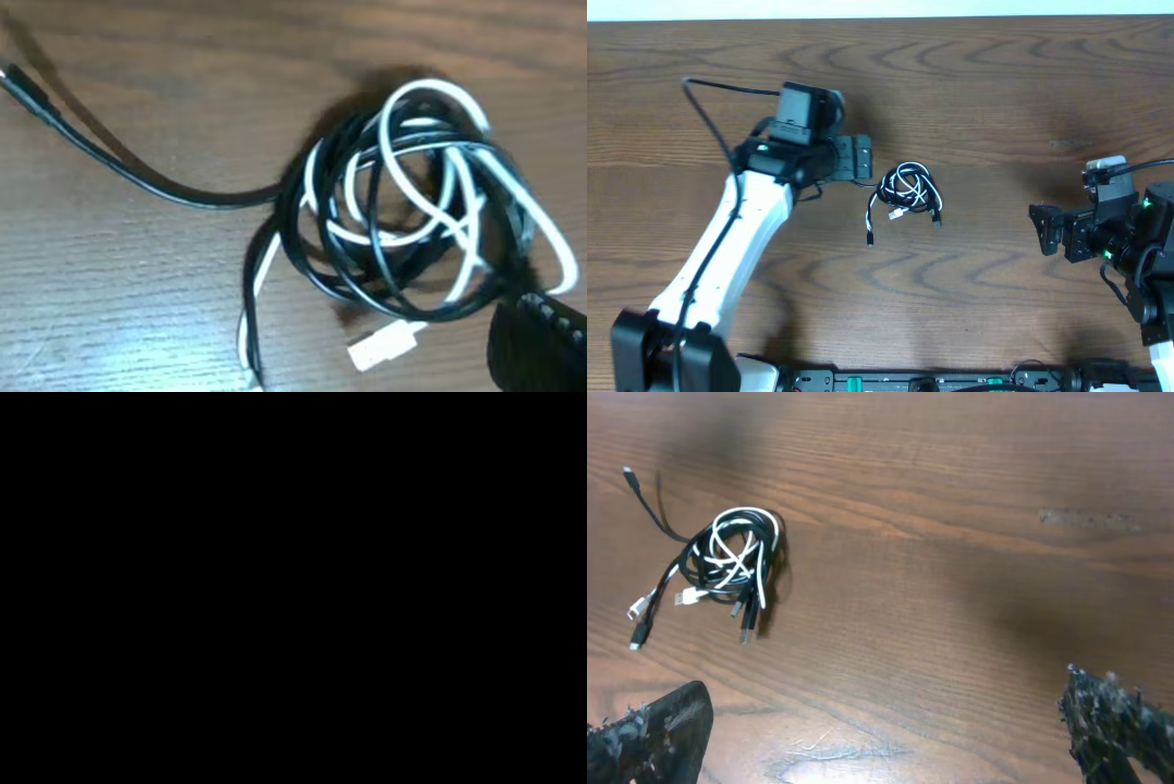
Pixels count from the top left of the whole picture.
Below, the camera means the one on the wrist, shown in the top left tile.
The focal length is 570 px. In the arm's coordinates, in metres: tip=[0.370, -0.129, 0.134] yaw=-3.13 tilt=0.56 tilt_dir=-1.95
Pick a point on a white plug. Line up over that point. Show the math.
White plug: at (387, 350)
Spot straight below the gripper: (157, 227)
Offset right in the picture ≈ 0.092 m
Offset up in the picture ≈ -0.049 m
Picture right, in the arm's axes = (cos(yaw), sin(yaw)) = (cos(-3.13), sin(-3.13)) = (-1.000, -0.012)
Picture up, in the arm's axes = (-sin(yaw), cos(yaw)) = (0.012, -1.000)
Move = offset right × picture right + offset up × picture up = 0.092 × (-1.000, -0.012) + (-0.049) × (0.012, -1.000) = (-0.093, 0.048) m
New position = tip + move = (0.370, -0.129) + (-0.093, 0.048) = (0.277, -0.081) m
Length of the move = √((-0.093)² + 0.048²) = 0.105 m
Already lined up (within 0.02 m)? 0.105 ≥ 0.02, so no
